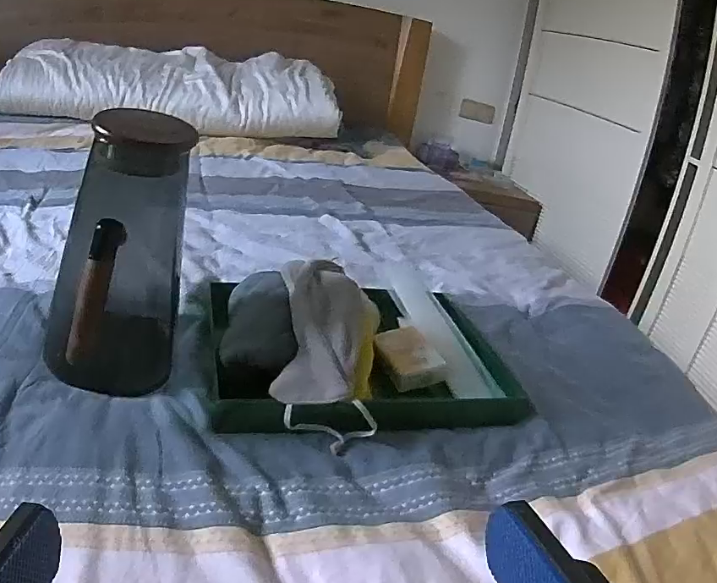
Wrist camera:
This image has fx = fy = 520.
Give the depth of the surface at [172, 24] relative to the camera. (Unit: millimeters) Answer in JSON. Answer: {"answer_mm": 1425}
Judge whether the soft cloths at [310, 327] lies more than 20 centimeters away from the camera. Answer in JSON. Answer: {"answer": true}
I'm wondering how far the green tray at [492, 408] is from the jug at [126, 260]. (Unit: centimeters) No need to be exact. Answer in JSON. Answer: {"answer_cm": 31}
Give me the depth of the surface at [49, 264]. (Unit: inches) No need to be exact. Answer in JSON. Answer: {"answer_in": 22}
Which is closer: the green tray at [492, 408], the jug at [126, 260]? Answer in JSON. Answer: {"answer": "jug"}
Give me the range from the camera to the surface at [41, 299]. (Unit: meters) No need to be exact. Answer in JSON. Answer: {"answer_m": 0.49}
